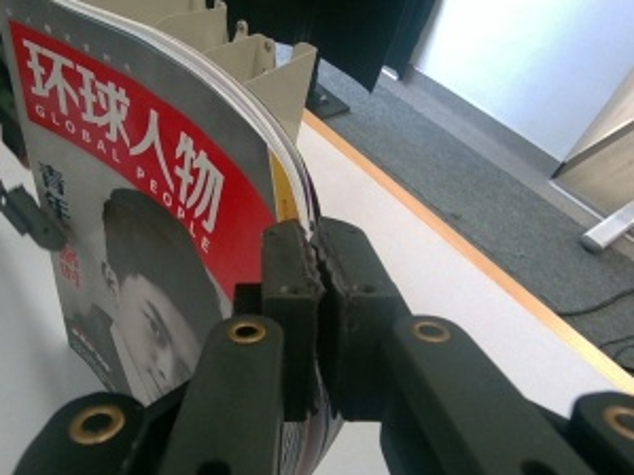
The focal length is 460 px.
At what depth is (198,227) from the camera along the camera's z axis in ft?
0.514

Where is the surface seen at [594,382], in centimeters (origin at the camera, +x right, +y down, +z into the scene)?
(24.2, 12.8, 43.3)

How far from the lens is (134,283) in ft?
0.676

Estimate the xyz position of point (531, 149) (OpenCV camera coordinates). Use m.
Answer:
(0.786, -0.327, 1.793)

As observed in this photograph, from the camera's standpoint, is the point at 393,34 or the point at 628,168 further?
the point at 628,168

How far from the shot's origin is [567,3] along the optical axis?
151.7 cm

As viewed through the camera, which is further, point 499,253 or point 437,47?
point 437,47

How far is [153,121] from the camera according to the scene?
0.140m

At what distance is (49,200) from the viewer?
0.220 m

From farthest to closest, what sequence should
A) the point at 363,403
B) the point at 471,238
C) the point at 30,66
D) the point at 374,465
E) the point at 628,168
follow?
the point at 628,168, the point at 471,238, the point at 374,465, the point at 30,66, the point at 363,403

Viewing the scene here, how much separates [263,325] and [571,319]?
4.891 ft

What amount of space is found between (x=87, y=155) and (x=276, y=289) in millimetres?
138

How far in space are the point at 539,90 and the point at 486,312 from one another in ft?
4.914

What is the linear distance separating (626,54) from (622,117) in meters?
0.458

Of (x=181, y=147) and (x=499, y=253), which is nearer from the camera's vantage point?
(x=181, y=147)

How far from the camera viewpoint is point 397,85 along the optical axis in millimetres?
2068

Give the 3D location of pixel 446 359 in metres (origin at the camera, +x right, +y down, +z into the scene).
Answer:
(0.018, 0.017, 0.066)

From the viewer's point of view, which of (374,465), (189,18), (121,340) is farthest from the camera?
(189,18)

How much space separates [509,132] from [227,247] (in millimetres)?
1888

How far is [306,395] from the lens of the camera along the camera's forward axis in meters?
0.080

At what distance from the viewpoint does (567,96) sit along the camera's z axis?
1.640m

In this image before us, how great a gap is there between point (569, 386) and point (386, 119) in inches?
62.63

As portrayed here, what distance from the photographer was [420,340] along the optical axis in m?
0.071
